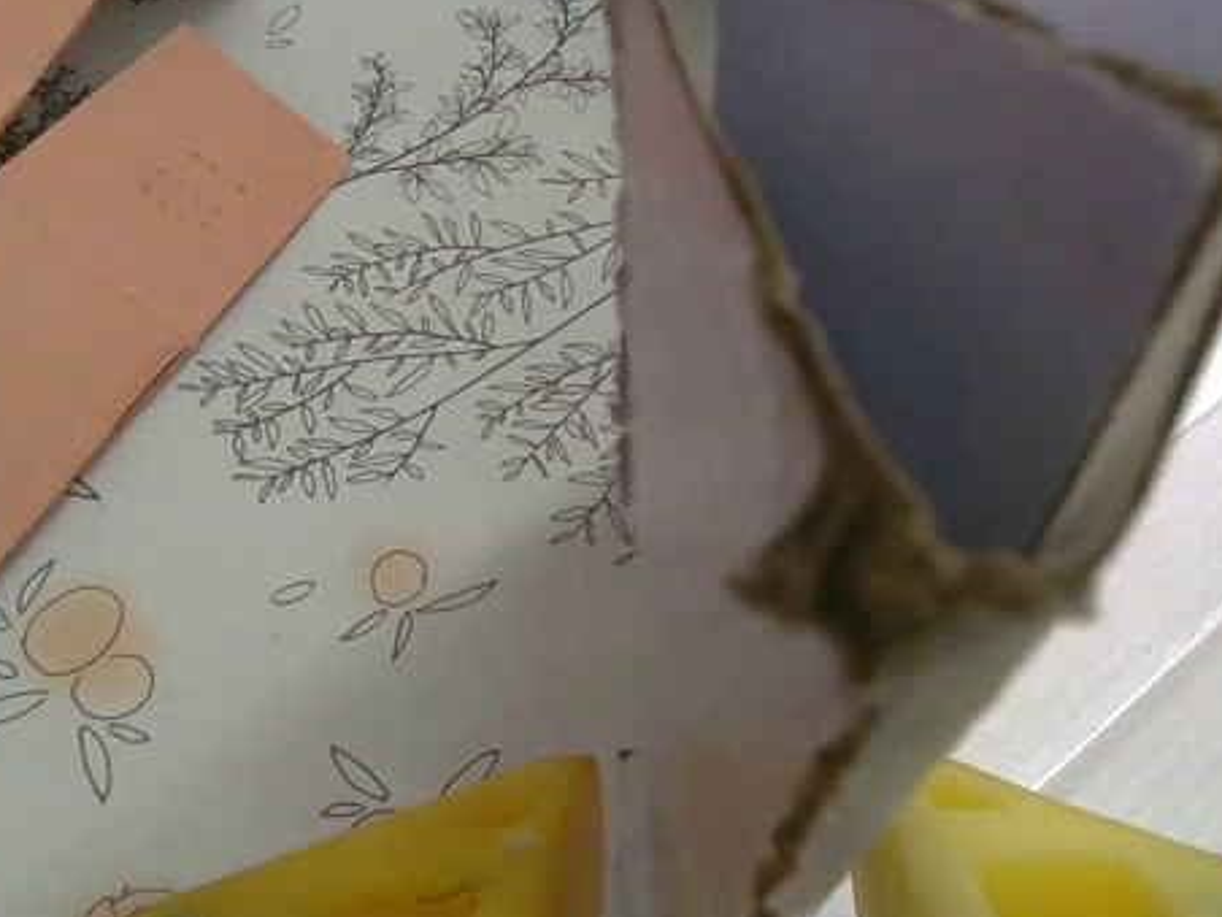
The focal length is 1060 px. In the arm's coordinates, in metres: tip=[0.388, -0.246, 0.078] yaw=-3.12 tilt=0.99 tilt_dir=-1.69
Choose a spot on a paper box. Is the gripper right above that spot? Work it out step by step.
Paper box: pixel (874, 77)
Where the gripper would land: (639, 878)
Offset right in the image ≈ -0.003 m
Offset up in the image ≈ 0.028 m
Image right, in the arm's axes = (cos(yaw), sin(yaw)) = (cos(-3.12), sin(-3.12)) = (-1.000, -0.022)
Image up, in the arm's axes = (-sin(yaw), cos(yaw)) = (0.022, -1.000)
Move = offset right × image right + offset up × image up = -0.003 × (-1.000, -0.022) + 0.028 × (0.022, -1.000) = (0.004, -0.028) m
Target = tip + move = (0.388, -0.246) + (0.004, -0.028) = (0.392, -0.274) m
Length of the move = √(0.004² + (-0.028)²) = 0.028 m
Lined up (within 0.02 m)? 0.028 ≥ 0.02, so no
